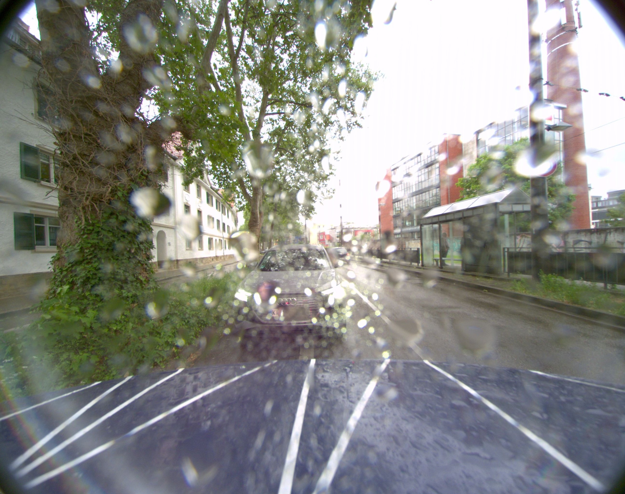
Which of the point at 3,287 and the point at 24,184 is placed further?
the point at 24,184

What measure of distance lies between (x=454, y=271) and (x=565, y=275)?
376 centimetres

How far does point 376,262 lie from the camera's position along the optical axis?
1771 centimetres

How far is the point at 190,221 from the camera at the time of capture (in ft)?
74.4

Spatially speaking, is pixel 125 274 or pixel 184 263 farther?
pixel 184 263

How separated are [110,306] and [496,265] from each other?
34.1 ft

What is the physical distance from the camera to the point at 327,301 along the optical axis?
3273 millimetres

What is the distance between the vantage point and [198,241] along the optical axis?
24.6m

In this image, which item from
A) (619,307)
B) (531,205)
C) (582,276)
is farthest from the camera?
(531,205)

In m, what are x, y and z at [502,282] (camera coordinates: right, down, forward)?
(6.36, 1.12, 7.39)

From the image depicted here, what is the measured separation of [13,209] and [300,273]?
39.6ft

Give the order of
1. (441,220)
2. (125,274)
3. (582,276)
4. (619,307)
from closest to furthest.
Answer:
(125,274), (619,307), (582,276), (441,220)

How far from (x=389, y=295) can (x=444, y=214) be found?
5720mm

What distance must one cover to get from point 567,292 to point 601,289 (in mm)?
1535

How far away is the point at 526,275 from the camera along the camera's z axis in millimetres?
6717

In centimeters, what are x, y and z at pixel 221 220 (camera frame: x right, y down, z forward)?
(-1480, -461, 3530)

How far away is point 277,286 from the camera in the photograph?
11.9ft

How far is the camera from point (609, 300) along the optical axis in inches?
193

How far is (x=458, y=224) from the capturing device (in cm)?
1123

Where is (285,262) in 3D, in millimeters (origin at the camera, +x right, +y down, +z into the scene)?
(-724, 335, 5618)

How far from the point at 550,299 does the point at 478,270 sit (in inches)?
128

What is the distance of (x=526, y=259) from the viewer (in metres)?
6.78

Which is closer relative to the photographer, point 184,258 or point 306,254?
point 306,254
